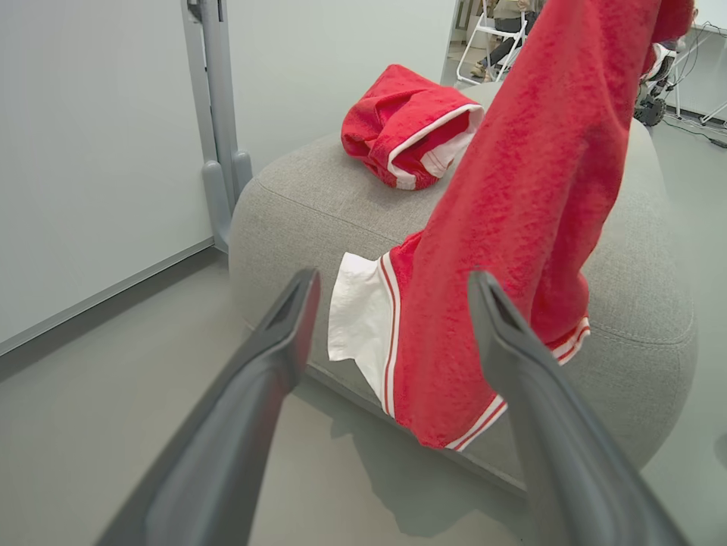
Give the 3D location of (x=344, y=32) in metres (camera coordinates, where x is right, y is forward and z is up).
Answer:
(-0.046, 0.843, 0.568)

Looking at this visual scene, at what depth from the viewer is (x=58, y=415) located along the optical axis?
1.744ft

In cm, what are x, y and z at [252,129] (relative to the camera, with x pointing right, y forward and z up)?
(-22.7, 75.1, 29.5)

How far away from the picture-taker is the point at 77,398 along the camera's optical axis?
556mm

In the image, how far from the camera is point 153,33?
0.525 metres

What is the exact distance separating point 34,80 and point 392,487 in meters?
0.689

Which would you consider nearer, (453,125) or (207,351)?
(453,125)

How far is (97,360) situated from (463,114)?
0.666m

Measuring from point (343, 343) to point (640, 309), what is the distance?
29.5cm

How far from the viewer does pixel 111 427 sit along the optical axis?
1.733ft

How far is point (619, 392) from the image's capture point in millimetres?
312

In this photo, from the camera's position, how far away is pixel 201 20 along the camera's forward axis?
0.578 meters

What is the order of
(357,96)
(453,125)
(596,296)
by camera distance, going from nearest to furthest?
1. (596,296)
2. (453,125)
3. (357,96)

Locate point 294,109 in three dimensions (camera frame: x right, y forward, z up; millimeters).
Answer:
(-156, 821, 369)

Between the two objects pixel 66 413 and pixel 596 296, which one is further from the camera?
pixel 66 413

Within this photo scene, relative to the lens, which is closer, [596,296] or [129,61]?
[596,296]

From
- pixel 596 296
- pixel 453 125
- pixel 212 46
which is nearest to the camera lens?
pixel 596 296

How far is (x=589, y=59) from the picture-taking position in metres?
0.157

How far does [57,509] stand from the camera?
0.443m

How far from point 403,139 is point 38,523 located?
0.604 metres

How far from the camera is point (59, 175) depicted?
1.652ft

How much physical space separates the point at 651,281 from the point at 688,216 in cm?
143.6

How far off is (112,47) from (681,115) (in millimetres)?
4391
